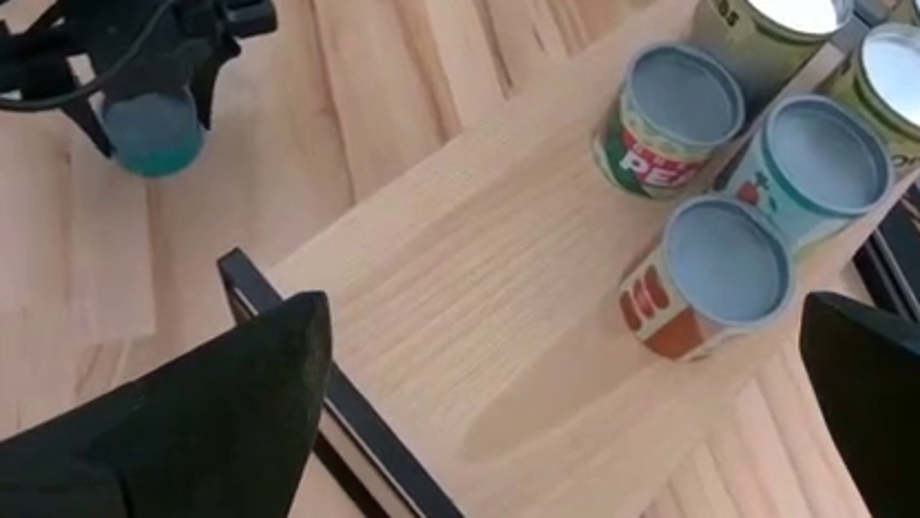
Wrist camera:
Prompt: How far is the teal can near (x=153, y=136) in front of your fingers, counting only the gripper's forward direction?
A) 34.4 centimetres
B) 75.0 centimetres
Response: A

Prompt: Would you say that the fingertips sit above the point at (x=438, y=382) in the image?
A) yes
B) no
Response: A

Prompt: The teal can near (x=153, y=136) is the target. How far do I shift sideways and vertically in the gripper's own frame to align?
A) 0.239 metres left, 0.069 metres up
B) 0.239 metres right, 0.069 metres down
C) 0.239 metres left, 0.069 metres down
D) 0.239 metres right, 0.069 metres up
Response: C

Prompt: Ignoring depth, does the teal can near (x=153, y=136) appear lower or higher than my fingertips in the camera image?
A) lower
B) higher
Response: B

